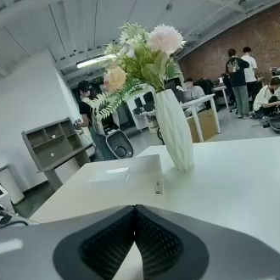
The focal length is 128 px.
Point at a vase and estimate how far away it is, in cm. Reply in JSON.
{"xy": [174, 131], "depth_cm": 29.2}
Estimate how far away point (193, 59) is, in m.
4.338
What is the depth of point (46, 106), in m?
2.119
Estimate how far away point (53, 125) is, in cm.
192.2
